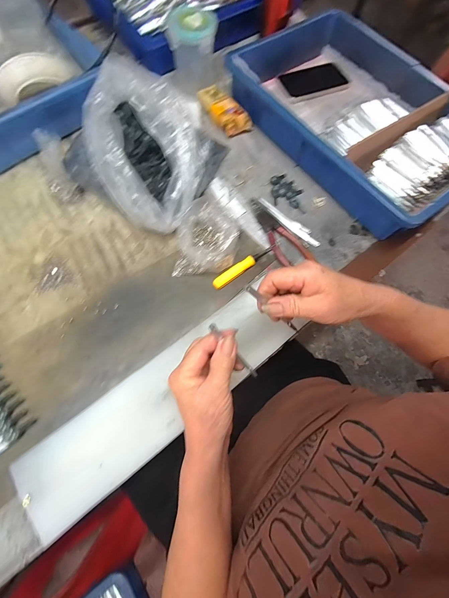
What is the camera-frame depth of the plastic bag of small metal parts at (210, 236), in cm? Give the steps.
Edge pixels: (205, 196), (205, 272)
Real size across the view ≈ 11.2 cm
Size in pixels = 272 - 196 = 76 px
Focal length ≈ 260 px
Depth = focal length · real size / size in pixels = 260 · 11.2 / 76 = 38.3 cm
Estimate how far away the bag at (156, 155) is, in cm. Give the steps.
Edge pixels: (83, 103), (204, 191)
Real size across the view ≈ 22.4 cm
Size in pixels = √((204 - 83)² + (191 - 103)²) = 150 px
Depth = focal length · real size / size in pixels = 260 · 22.4 / 150 = 38.8 cm
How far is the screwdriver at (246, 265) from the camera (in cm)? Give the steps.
Edge pixels: (213, 286), (271, 247)
Real size across the view ≈ 10.7 cm
Size in pixels = √((271 - 213)² + (286 - 247)²) = 70 px
Depth = focal length · real size / size in pixels = 260 · 10.7 / 70 = 39.7 cm
